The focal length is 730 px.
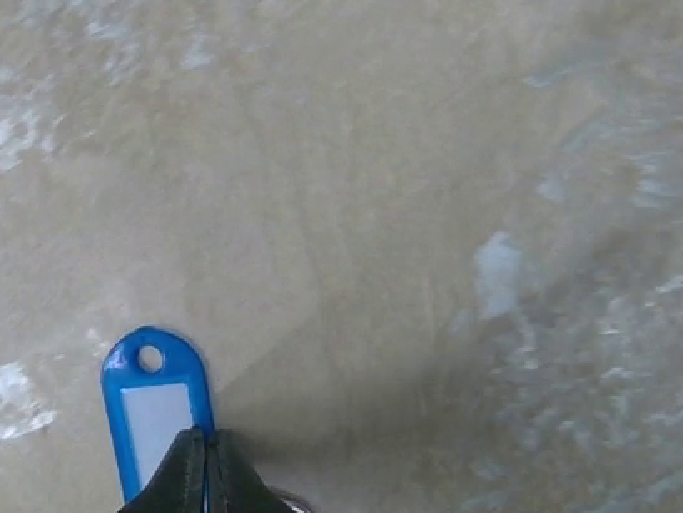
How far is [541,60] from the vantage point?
138mm

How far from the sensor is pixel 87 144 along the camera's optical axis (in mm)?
141

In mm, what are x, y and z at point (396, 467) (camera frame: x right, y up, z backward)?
(11, -43, -149)

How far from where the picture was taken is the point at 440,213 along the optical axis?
14.2cm

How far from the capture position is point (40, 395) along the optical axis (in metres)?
0.149

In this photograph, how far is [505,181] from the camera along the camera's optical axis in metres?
0.141

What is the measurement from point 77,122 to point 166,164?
2.0 centimetres

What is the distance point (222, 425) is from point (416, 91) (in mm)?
76

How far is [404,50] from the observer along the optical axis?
0.138 m

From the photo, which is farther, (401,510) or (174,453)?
(401,510)

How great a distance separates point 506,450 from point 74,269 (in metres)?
0.095

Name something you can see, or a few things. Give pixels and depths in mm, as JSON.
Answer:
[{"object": "blue-tagged key", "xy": [156, 403], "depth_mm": 146}, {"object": "table", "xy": [583, 151], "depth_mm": 140}]

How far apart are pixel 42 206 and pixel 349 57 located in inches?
2.66

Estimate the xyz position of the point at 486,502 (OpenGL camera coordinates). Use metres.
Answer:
(0.029, -0.050, -0.150)

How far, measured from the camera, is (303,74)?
0.454 ft

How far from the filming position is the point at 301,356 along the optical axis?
0.480 feet
